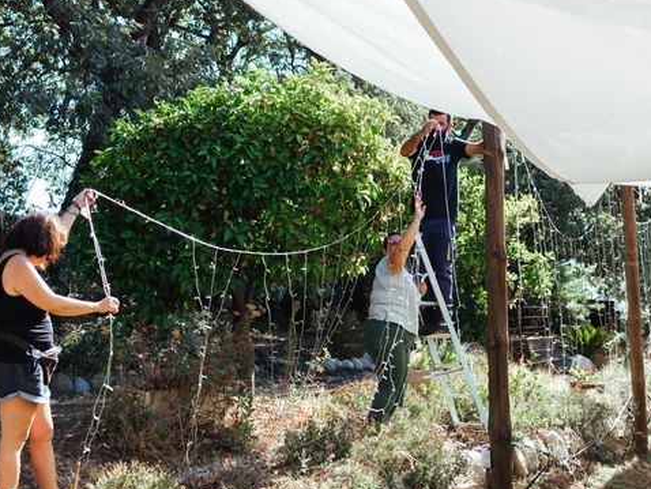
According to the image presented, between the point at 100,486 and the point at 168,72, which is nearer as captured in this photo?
the point at 100,486

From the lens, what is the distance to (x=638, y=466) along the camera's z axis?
7318 mm

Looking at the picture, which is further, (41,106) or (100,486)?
(41,106)

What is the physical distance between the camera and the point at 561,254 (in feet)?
53.3

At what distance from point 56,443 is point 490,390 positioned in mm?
2828

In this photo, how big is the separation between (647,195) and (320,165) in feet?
49.7

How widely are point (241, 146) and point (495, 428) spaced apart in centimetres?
263

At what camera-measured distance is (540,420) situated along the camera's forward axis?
22.2ft

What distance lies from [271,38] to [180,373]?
1062cm

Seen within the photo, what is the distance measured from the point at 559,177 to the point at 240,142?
2.82 m

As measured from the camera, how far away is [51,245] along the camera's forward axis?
3901 mm

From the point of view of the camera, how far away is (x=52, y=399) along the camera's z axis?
26.5 ft

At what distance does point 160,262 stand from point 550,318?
837 cm

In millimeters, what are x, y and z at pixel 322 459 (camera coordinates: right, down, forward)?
(-21, 1305, 4991)

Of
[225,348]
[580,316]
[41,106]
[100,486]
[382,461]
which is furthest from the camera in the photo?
[580,316]

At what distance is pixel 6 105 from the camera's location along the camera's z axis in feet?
33.3

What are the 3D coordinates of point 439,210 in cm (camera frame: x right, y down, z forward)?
(87, -26, 622)

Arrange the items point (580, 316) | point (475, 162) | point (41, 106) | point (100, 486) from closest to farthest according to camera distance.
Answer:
point (100, 486)
point (41, 106)
point (580, 316)
point (475, 162)

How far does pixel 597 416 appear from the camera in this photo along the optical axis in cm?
736

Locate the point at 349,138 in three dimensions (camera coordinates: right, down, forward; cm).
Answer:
(18, -81, 620)

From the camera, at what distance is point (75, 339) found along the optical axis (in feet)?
29.4

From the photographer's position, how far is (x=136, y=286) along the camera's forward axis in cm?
600

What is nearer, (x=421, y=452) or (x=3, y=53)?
(x=421, y=452)
